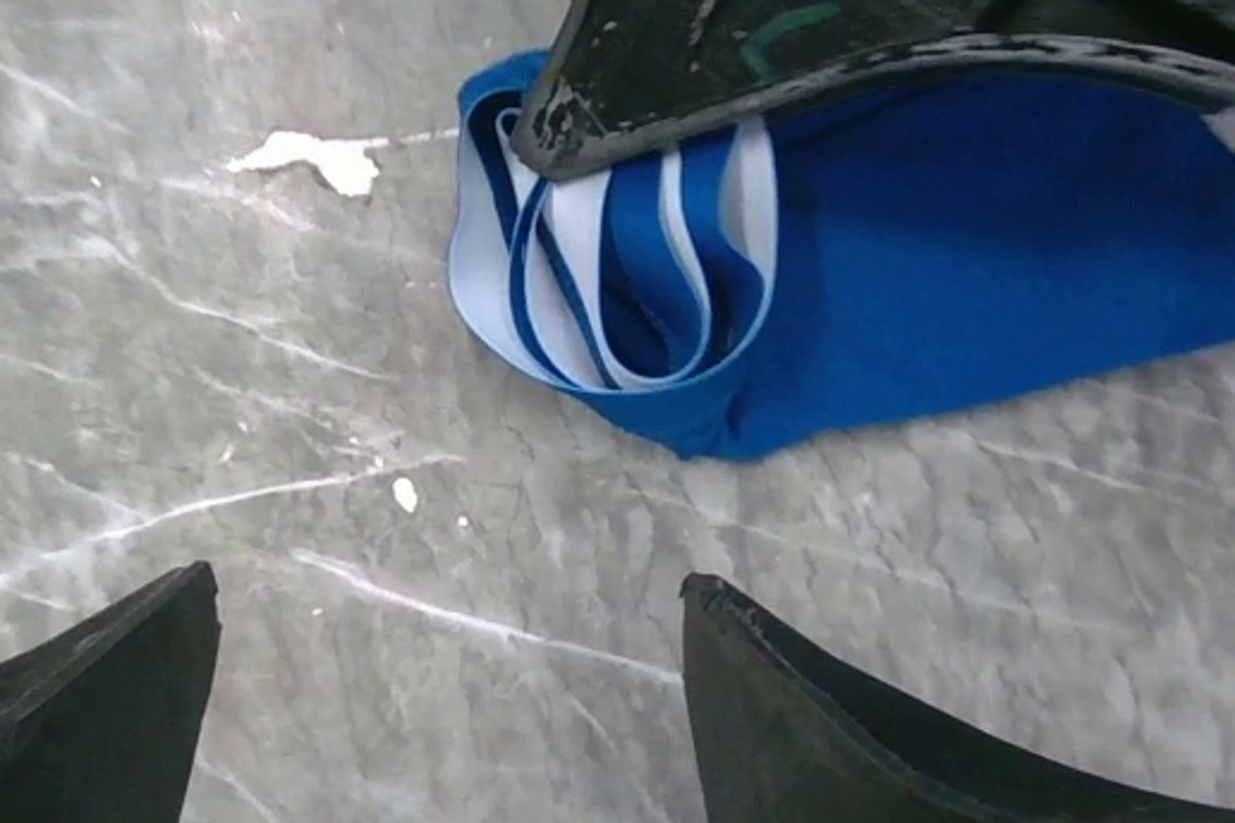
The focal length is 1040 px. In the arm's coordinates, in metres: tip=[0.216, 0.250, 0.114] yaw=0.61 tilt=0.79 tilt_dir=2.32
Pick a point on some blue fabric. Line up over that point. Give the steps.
Blue fabric: pixel (1035, 238)
Where the gripper would land: (521, 506)
Gap right in the picture: about 0.107 m
Gap up in the picture: about 0.059 m
Picture right, in the arm's axes = (cos(yaw), sin(yaw)) = (cos(0.61), sin(0.61)) = (0.820, 0.573)
Picture up, in the arm's axes = (-sin(yaw), cos(yaw)) = (-0.573, 0.820)
Move = gap right * picture right + gap up * picture up = 0.107 * (0.820, 0.573) + 0.059 * (-0.573, 0.820) = (0.054, 0.110) m
Target = tip + move = (0.216, 0.250) + (0.054, 0.110) = (0.270, 0.360) m
Distance to move = sqrt(0.054^2 + 0.110^2) = 0.123 m
Already lined up (within 0.02 m)? 0.123 >= 0.02, so no
